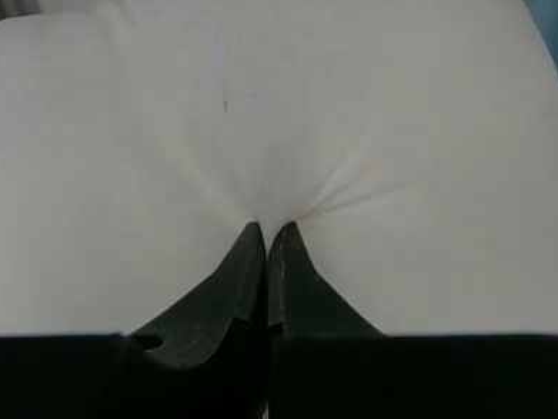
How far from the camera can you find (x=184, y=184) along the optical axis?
18.9cm

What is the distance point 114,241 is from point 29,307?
35 millimetres

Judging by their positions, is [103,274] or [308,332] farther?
[103,274]

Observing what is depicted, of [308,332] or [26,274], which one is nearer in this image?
[308,332]

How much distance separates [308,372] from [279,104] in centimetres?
16.0

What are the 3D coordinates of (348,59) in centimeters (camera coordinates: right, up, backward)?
(2.4, 5.1, -18.9)

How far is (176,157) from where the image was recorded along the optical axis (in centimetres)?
19.1

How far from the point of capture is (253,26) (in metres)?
0.196

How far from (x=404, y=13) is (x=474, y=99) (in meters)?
0.039

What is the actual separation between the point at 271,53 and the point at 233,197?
0.052 metres

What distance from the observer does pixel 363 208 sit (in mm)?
178

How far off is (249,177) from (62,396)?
0.152 meters

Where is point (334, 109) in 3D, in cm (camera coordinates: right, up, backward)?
(1.8, 3.3, -18.5)

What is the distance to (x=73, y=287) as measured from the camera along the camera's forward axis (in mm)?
189

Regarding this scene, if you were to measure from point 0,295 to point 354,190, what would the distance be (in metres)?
0.122

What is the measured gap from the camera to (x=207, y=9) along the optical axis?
7.94 inches

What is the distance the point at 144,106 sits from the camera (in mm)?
196

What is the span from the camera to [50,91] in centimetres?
20.1

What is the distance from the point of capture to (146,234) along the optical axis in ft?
0.618

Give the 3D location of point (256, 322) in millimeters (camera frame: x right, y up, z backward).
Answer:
(-4, -18, -90)
